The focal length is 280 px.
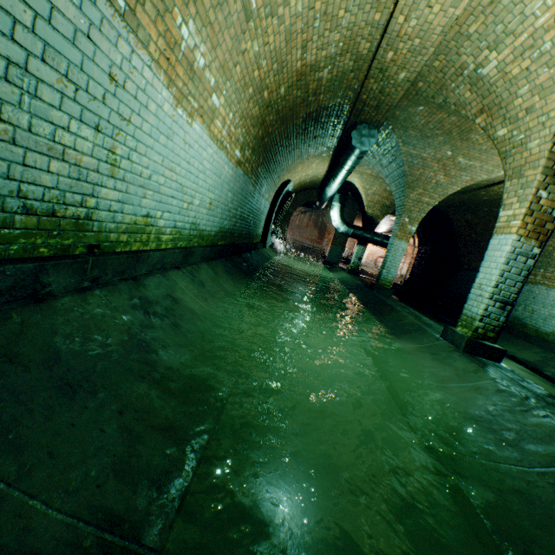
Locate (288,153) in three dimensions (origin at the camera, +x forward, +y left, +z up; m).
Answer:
(9.05, -0.35, 4.06)

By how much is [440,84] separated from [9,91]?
20.1ft

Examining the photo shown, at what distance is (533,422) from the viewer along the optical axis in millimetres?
2604

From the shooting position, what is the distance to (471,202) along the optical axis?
427 inches

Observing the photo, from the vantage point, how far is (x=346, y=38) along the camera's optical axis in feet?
14.9

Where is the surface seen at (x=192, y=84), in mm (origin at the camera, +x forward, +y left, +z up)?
(2908, 895, 2022)

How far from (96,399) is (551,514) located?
9.41 ft

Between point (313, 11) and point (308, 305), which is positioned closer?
point (313, 11)

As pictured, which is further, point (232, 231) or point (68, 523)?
point (232, 231)

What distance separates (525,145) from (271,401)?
499 cm

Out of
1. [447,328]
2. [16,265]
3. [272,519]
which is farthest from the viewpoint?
[447,328]

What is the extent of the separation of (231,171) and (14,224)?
13.2 ft

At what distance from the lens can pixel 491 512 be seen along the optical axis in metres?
1.68

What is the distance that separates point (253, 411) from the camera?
212 centimetres

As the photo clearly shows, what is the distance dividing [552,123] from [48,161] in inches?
214

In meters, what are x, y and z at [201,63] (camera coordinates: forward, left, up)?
(2.93, 0.80, 2.26)

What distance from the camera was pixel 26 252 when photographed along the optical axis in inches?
68.7

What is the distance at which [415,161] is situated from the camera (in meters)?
7.82

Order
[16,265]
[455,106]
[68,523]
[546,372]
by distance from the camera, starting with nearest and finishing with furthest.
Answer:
[68,523] < [16,265] < [455,106] < [546,372]

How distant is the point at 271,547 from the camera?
49.1 inches

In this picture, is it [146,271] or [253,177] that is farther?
[253,177]

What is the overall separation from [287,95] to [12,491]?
6478 millimetres

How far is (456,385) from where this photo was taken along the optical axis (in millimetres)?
3354
